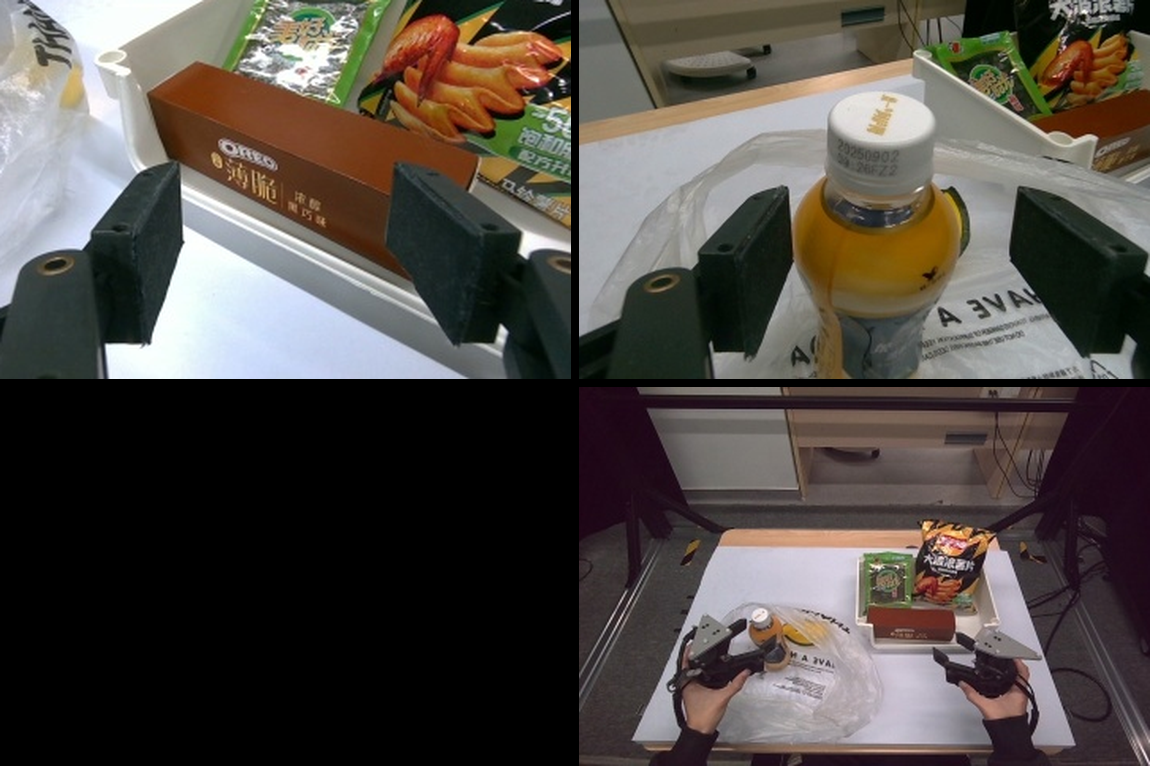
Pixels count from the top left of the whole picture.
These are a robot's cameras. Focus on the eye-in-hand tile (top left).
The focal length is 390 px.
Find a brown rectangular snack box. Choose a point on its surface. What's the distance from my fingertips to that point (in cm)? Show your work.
Where the fingertips would meet: pixel (284, 186), depth ≈ 11.2 cm
Brown rectangular snack box: pixel (305, 172), depth ≈ 19.3 cm
Forward = object depth − fingertip depth = 19.3 − 11.2 = 8.1 cm
Right of the fingertips ≈ 1.7 cm
Down from the fingertips ≈ -0.2 cm
Straight-line distance = √(forward² + right² + down²) = √(8.1² + 1.7² + (-0.2)²) = 8.3 cm
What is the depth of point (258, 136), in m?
0.203
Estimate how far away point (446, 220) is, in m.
0.079
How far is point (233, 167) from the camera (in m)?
0.230
